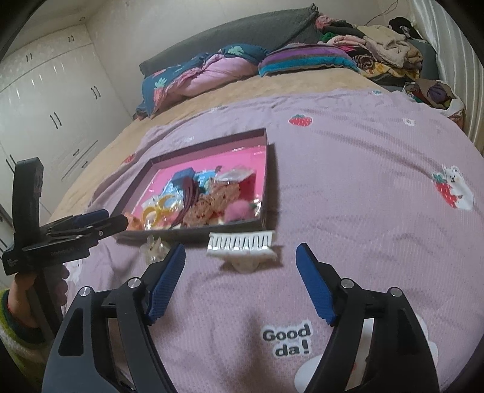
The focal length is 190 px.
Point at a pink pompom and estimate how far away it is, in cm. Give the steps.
Pixel: (237, 210)
Edge pixels: (224, 212), (252, 208)
Span in pixels = √((252 − 224)² + (212 − 208)²) = 28 px
True span ≈ 3.5 cm
Distance from the camera = focal length × true span ÷ span in pixels = 190 × 3.5 ÷ 28 = 23.8 cm
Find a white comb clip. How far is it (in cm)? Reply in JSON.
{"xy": [242, 242], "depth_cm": 18.7}
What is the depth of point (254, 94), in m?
0.702
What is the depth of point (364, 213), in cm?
18.9
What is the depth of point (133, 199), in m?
0.372
